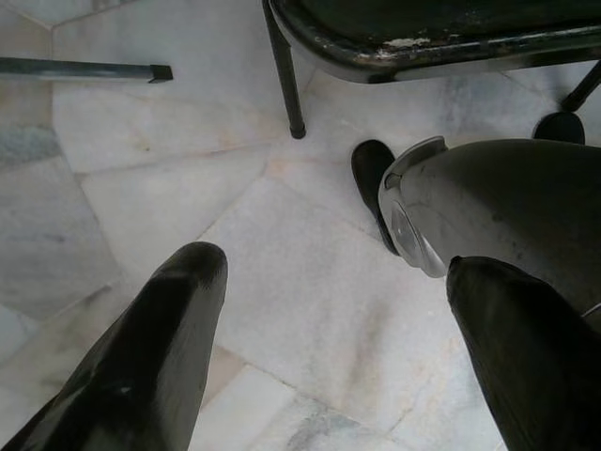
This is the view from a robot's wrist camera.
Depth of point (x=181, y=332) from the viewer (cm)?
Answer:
6.6 cm
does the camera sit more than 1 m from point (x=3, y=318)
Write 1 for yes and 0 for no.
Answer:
0
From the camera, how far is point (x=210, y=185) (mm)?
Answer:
638 mm
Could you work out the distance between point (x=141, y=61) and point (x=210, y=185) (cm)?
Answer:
22.3 cm
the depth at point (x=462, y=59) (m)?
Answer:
0.189 m
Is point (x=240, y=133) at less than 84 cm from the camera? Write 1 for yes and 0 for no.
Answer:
1
